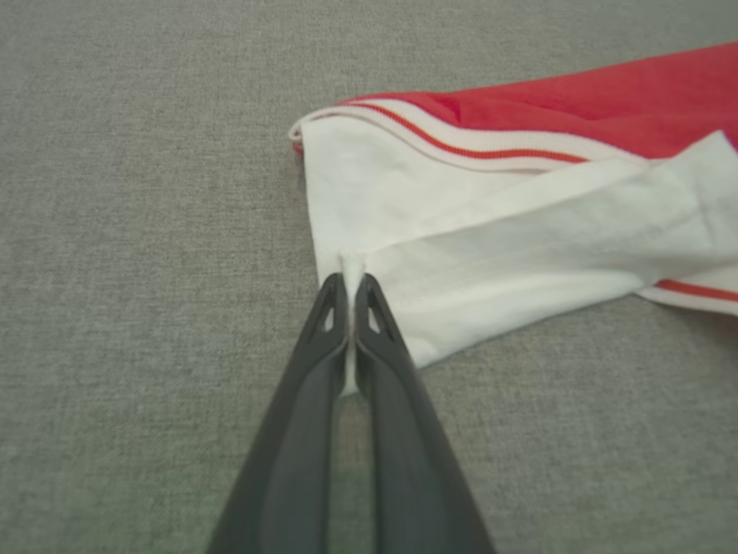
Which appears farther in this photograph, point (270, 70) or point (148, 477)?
point (270, 70)

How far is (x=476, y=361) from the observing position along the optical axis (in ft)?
0.356

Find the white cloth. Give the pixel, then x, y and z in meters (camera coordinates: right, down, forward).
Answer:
[462, 261], at (0.027, -0.004, 0.110)

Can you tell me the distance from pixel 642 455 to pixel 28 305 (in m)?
0.175

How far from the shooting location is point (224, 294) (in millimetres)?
107

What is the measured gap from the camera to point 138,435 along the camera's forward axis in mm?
90

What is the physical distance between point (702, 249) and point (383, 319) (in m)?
0.097

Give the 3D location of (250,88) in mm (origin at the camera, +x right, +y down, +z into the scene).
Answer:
(-49, -78, 149)

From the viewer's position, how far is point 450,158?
0.123m

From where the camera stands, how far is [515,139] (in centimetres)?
12.9

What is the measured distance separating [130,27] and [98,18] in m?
0.021

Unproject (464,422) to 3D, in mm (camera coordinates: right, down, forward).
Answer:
(25, 38, 101)

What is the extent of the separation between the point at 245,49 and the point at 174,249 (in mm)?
107

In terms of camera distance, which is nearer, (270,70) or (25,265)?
(25,265)

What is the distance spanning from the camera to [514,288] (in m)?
0.112

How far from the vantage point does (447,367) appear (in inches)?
4.21

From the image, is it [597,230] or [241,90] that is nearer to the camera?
[597,230]

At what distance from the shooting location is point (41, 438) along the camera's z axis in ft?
0.283
